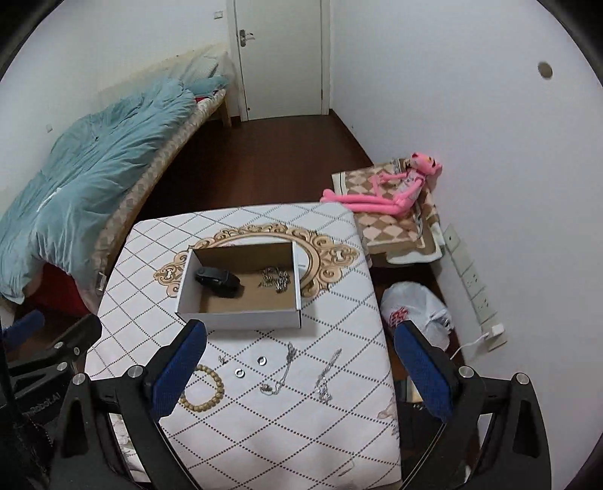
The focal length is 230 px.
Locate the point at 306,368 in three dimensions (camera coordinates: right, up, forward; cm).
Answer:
(1.0, -16.4, 31.2)

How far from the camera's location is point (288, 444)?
0.240m

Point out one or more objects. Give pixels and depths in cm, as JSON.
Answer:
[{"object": "box", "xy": [241, 287], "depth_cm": 40.0}, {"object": "counter", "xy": [264, 434], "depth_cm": 25.0}]

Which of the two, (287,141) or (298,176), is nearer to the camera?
(298,176)

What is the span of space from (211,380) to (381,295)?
704 mm

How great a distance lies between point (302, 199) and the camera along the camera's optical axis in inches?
49.14

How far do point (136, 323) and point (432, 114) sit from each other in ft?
3.500

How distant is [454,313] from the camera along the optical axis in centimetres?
67.8

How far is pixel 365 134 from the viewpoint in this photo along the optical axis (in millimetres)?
1375

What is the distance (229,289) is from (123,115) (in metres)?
1.925

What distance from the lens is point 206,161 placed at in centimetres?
158.7

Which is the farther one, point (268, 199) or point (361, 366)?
point (268, 199)

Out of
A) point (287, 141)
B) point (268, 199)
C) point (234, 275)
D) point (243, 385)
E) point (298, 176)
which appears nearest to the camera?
point (243, 385)

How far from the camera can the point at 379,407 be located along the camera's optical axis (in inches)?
10.52

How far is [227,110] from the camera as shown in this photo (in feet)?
6.305

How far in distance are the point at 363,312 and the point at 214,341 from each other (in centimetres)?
24.5

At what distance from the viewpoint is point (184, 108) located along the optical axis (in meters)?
0.987

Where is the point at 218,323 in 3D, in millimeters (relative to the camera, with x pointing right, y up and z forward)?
(-122, -101, 324)
